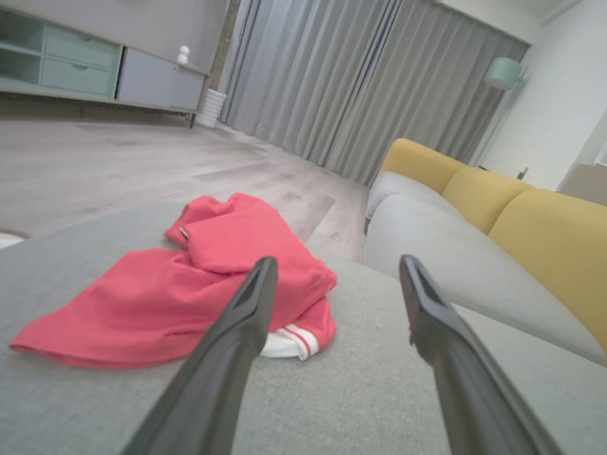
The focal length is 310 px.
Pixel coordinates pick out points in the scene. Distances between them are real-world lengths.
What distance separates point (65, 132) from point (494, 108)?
3740 mm

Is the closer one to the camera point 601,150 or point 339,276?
point 339,276

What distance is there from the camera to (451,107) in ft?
10.883

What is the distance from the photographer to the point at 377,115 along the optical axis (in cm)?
349.5

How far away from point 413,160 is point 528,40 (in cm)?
186.0

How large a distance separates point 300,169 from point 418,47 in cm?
186.7

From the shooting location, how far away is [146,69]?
6.908 ft

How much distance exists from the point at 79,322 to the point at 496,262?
1016 millimetres

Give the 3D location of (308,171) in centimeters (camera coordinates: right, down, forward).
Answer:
(6.2, -55.0, 310.9)

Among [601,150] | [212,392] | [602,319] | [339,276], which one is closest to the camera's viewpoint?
[212,392]

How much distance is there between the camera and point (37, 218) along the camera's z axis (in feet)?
3.083

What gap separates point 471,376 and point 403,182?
2.245 metres

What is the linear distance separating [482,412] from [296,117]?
3845 millimetres

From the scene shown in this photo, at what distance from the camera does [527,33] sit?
2.924 m

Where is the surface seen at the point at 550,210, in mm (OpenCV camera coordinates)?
(1007, -71, 1156)

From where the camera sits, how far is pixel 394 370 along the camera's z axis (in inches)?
10.57

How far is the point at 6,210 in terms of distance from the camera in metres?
0.922

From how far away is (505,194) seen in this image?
1.586m

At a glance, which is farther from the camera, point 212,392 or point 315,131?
point 315,131

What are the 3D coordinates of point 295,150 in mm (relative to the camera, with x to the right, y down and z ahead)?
(-83, -911, 3771)

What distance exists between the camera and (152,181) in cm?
147.5

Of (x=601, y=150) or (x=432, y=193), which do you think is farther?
(x=432, y=193)

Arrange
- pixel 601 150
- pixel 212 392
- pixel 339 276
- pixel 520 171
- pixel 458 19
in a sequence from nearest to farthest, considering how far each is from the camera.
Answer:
pixel 212 392
pixel 339 276
pixel 601 150
pixel 520 171
pixel 458 19
